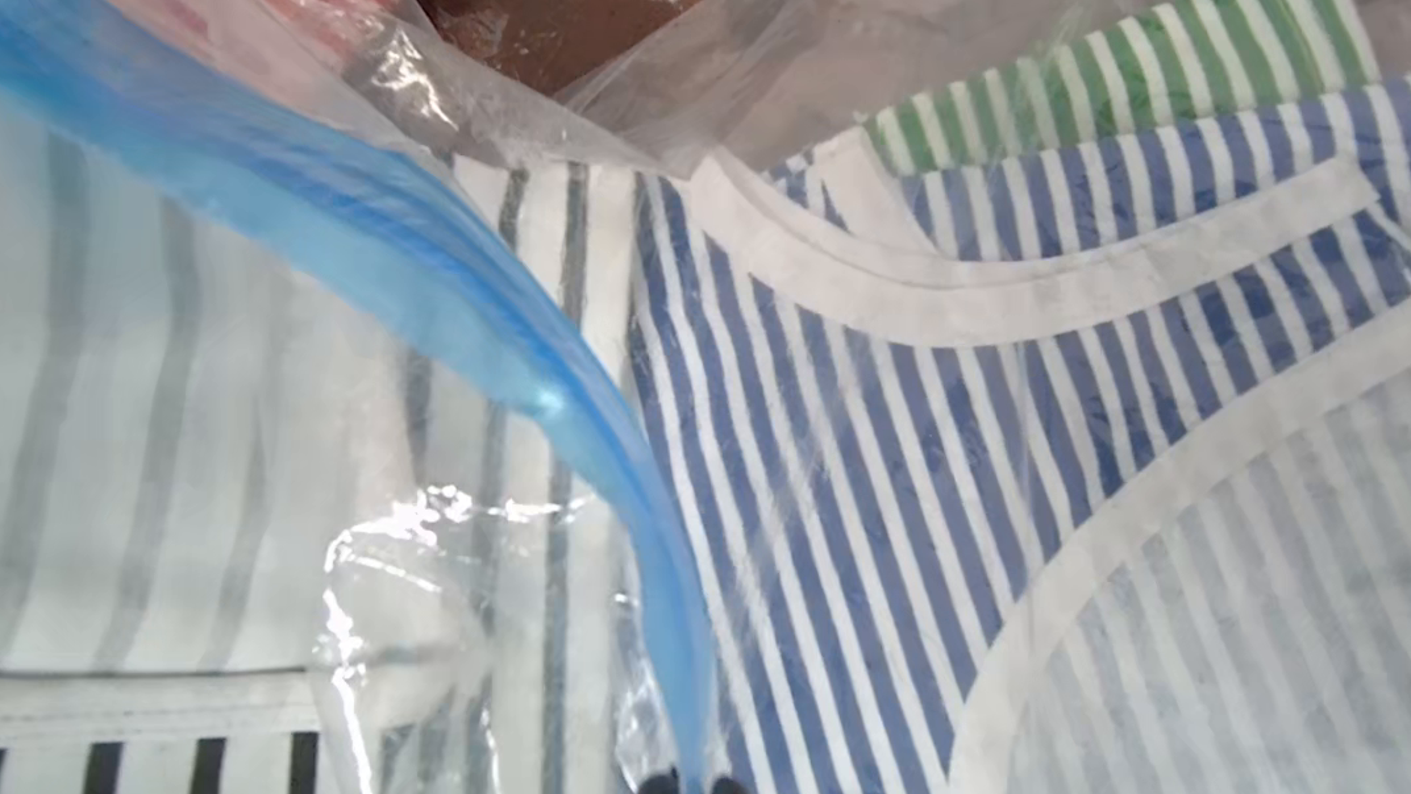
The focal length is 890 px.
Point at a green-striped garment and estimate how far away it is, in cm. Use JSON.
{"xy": [1260, 36], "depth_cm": 22.7}
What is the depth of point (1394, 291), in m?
0.21
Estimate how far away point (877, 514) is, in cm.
21.6
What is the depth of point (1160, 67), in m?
0.23
